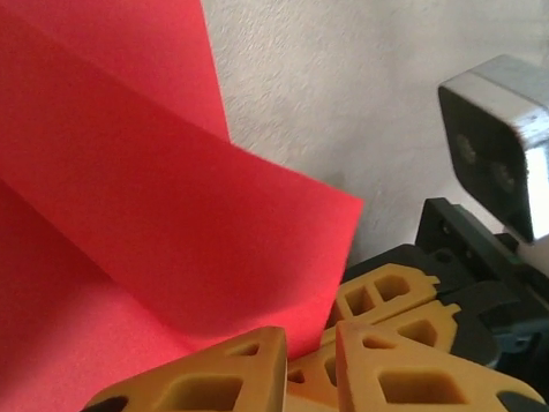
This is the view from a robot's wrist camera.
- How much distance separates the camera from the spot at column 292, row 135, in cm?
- 13.9 cm.
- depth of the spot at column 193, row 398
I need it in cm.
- 7.7 cm.
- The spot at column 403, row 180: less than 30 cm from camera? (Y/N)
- Y.
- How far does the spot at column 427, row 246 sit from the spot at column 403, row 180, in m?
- 0.039 m.
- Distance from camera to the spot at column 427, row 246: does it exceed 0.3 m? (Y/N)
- N.
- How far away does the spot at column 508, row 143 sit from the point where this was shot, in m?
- 0.107 m.
